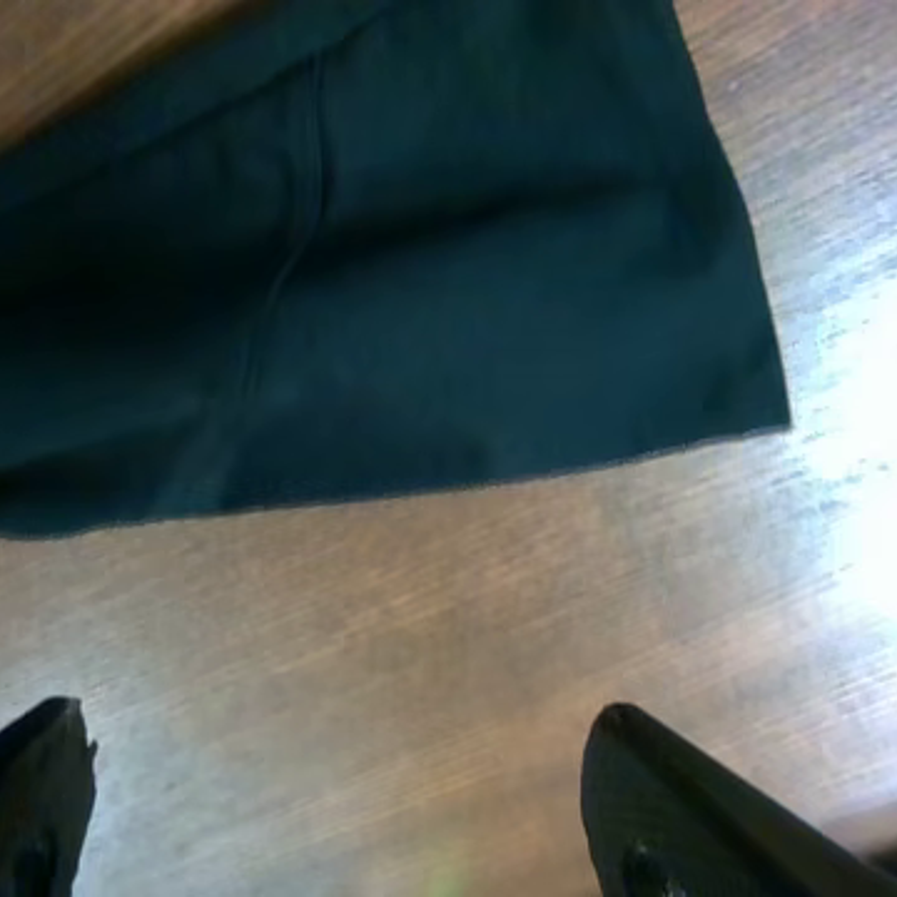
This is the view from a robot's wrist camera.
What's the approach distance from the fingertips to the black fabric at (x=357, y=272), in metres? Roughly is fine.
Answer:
0.11
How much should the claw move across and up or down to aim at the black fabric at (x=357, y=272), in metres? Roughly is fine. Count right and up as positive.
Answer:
+0.00, +0.03
